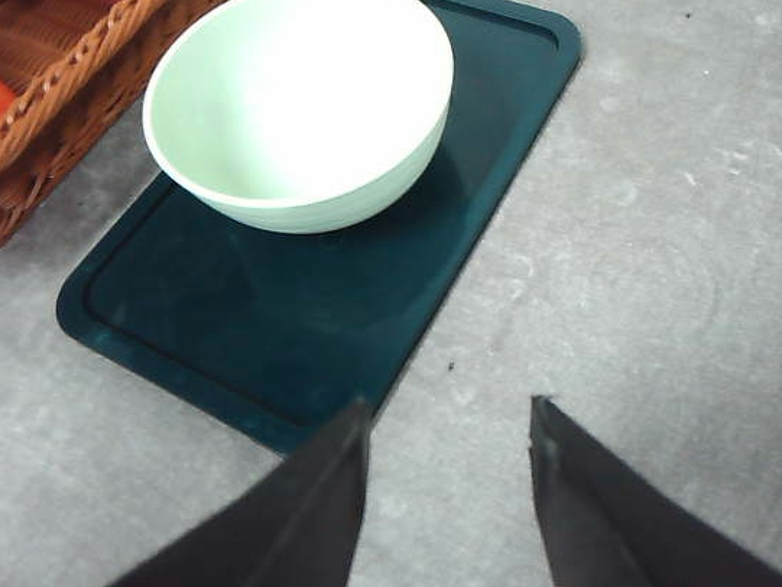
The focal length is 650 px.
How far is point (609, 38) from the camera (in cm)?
35.9
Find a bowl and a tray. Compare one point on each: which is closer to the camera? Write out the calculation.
Bowl: pixel (295, 109), depth: about 33.4 cm
Tray: pixel (266, 328), depth: about 28.8 cm
Compare the depths: 28.8 < 33.4
Closer: tray
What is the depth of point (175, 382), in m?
0.28
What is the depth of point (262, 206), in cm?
25.0
